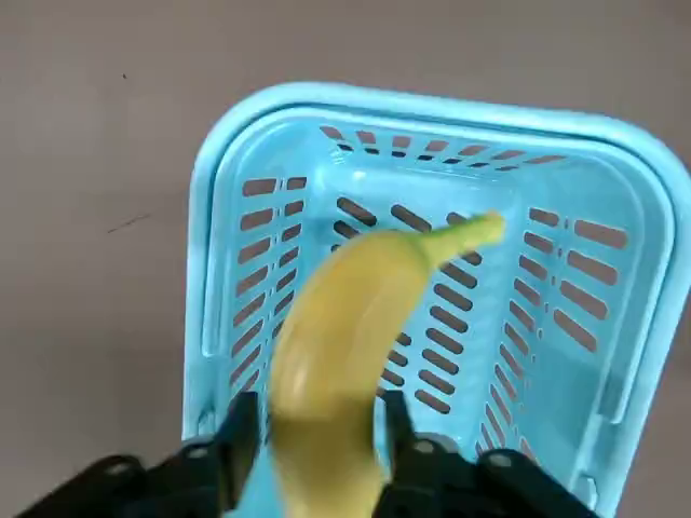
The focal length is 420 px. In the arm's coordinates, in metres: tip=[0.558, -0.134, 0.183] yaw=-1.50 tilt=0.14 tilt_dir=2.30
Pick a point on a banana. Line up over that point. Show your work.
Banana: at (353, 307)
Where the gripper would land: (324, 407)
Gap right in the image ≈ 0.012 m
Gap up in the image ≈ 0.040 m
Image right, in the arm's axes = (cos(yaw), sin(yaw)) = (cos(-1.50), sin(-1.50)) = (0.071, -0.997)
Image up, in the arm's axes = (-sin(yaw), cos(yaw)) = (0.997, 0.071)
Move = gap right × image right + gap up × image up = 0.012 × (0.071, -0.997) + 0.040 × (0.997, 0.071) = (0.041, -0.009) m
Goal = tip + move = (0.558, -0.134) + (0.041, -0.009) = (0.599, -0.143) m
Length of the move = √(0.041² + (-0.009)²) = 0.042 m
Lined up before moving (within 0.02 m)? 0.042 ≥ 0.02, so no
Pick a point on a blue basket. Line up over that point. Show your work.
Blue basket: at (531, 350)
Where the gripper would land: (324, 407)
Gap right in the image ≈ 0.112 m
Gap up in the image ≈ -0.022 m (measured in the arm's xy plane; from this camera angle, the point appears above the landing spot)
Image right, in the arm's axes = (cos(yaw), sin(yaw)) = (cos(-1.50), sin(-1.50)) = (0.071, -0.997)
Image up, in the arm's axes = (-sin(yaw), cos(yaw)) = (0.997, 0.071)
Move = gap right × image right + gap up × image up = 0.112 × (0.071, -0.997) + (-0.022) × (0.997, 0.071) = (-0.014, -0.113) m
Goal = tip + move = (0.558, -0.134) + (-0.014, -0.113) = (0.544, -0.247) m
Length of the move = √((-0.014)² + (-0.113)²) = 0.114 m
Lined up before moving (within 0.02 m)? 0.114 ≥ 0.02, so no
